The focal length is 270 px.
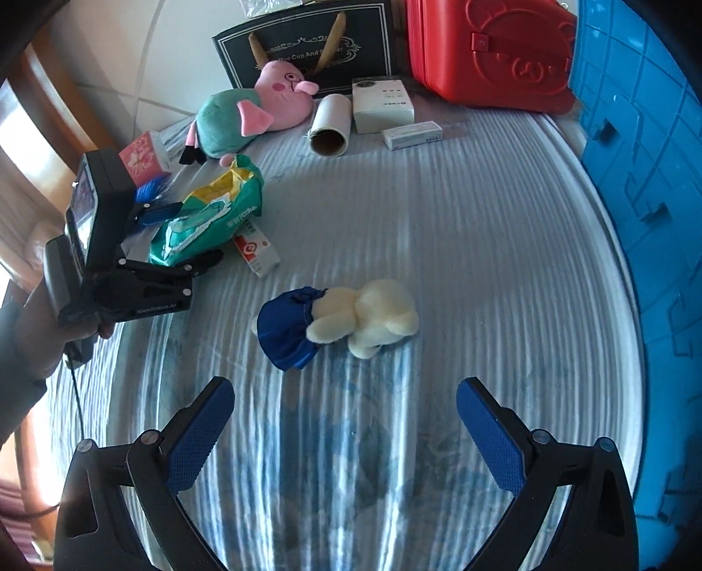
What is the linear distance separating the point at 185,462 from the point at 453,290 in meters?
0.200

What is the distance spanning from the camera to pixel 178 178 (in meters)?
0.323

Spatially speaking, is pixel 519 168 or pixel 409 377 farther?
pixel 519 168

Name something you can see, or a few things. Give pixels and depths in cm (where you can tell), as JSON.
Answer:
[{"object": "crate", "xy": [649, 184]}, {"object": "bed cover", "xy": [461, 246], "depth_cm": 21.3}]

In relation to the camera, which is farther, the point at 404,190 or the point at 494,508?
the point at 404,190

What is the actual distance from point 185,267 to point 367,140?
0.815 feet

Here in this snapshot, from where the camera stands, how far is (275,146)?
31.5cm

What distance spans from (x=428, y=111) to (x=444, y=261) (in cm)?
25.8

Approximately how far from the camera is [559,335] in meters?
0.168

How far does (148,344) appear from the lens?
222 millimetres

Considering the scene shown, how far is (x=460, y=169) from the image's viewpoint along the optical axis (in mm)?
250

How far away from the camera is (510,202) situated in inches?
8.83

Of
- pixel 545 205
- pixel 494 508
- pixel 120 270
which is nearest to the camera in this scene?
pixel 494 508

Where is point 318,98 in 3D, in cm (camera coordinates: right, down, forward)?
(-4.4, -32.4, 34.8)

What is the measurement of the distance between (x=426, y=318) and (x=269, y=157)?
0.277 meters

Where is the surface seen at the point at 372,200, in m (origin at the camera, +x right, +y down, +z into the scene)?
(0.025, -0.095, 0.247)

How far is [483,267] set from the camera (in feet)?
0.663

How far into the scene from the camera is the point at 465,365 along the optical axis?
0.574ft
